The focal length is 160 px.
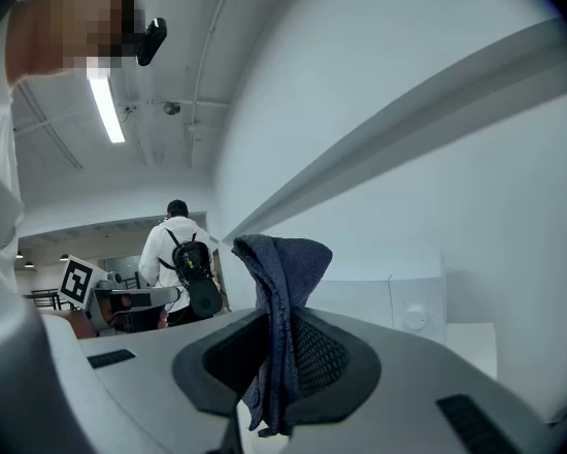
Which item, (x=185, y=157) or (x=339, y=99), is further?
(x=185, y=157)

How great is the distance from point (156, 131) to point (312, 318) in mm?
3267

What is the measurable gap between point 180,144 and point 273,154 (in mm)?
2598

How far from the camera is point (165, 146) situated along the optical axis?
2.324 meters

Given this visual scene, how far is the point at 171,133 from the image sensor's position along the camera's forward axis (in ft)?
6.954

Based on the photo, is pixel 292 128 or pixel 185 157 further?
pixel 185 157

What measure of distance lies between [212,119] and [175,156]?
1.391 m

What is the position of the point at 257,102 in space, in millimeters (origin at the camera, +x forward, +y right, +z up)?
(1129, -223, 1070)

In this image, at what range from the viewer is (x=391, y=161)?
1.836ft

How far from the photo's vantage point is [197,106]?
1.640 meters

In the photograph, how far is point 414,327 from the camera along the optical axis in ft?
0.687

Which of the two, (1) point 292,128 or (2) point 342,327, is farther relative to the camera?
(1) point 292,128

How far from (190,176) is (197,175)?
154 millimetres

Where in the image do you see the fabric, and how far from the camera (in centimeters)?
(279, 279), 9.1 centimeters

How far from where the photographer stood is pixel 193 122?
1819 mm

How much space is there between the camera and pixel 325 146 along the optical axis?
2.117 ft

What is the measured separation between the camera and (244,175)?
1.487 metres

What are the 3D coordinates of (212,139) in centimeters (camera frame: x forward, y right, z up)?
(239.9, -123.4, 153.5)
